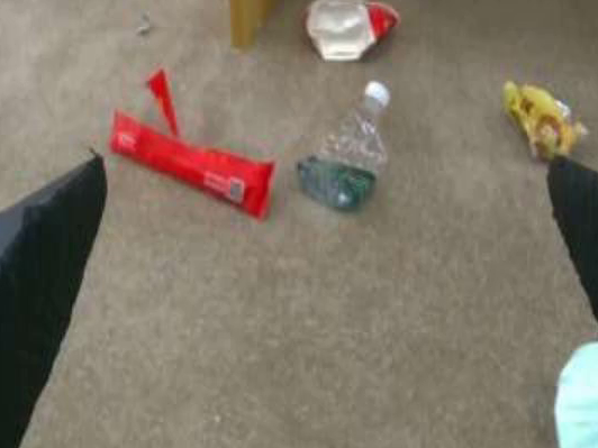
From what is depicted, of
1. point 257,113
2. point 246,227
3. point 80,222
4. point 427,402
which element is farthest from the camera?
point 257,113

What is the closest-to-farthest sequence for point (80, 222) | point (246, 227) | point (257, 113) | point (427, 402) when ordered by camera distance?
1. point (80, 222)
2. point (427, 402)
3. point (246, 227)
4. point (257, 113)

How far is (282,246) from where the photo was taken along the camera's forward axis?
60.3cm

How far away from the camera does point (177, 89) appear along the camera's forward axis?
0.789 meters

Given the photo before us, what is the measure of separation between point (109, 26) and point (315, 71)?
374 millimetres

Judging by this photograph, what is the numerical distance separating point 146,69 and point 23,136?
0.194m

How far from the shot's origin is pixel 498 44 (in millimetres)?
843

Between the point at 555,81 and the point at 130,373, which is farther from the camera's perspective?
the point at 555,81

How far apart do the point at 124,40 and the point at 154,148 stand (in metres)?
0.287

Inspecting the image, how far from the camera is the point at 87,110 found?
76.4 cm

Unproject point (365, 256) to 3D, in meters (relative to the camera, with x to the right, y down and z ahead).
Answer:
(0.072, 0.026, 0.594)

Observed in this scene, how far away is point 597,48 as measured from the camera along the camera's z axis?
826 millimetres

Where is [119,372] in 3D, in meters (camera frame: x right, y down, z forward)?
(-0.170, 0.105, 0.516)

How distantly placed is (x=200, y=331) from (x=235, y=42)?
43.0 cm

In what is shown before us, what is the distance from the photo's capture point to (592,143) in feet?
2.285

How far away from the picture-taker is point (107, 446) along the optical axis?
1.555ft

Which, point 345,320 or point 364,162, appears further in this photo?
point 364,162

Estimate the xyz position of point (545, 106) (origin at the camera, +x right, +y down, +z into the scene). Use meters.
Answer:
(0.304, -0.110, 0.669)

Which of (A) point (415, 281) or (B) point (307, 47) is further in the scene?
(B) point (307, 47)

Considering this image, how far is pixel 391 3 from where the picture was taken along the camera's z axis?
92.8cm

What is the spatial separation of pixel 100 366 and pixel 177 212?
0.553 feet

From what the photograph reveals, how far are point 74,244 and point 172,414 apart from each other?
406mm

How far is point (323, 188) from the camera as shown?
2.083ft
